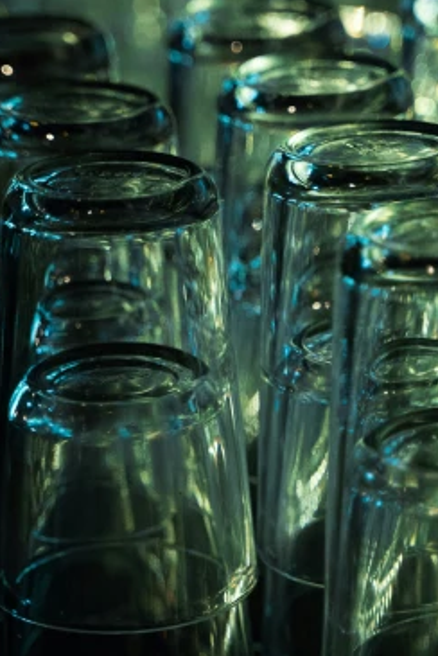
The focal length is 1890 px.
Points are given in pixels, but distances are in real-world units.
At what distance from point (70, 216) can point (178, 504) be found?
0.12 metres

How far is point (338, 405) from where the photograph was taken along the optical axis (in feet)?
2.12

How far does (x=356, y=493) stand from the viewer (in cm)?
64

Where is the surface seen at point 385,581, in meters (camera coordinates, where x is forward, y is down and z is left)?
(0.66, 0.09, -0.06)

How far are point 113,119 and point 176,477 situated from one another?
0.67 ft

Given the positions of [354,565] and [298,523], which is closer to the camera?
[354,565]

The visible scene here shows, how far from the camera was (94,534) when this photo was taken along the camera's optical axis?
2.65 ft

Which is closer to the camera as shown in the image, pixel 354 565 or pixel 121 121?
pixel 354 565

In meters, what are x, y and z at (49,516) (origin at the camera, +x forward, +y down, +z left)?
(0.77, 0.08, 0.07)

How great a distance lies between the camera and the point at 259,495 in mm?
789

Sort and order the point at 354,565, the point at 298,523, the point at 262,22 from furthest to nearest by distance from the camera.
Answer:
1. the point at 262,22
2. the point at 298,523
3. the point at 354,565

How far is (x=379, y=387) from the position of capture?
2.14 feet

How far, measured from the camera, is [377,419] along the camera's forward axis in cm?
65

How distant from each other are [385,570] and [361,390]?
6cm

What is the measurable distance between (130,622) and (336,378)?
14 centimetres

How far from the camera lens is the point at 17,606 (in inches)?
28.5

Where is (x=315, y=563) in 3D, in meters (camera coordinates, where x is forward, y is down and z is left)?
(0.77, 0.10, -0.04)

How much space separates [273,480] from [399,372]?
0.14 metres

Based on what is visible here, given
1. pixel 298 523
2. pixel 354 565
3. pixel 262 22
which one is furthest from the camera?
pixel 262 22

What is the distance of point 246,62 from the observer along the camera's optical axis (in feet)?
3.02

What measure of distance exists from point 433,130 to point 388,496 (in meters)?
0.18

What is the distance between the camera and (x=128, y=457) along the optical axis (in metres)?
0.72
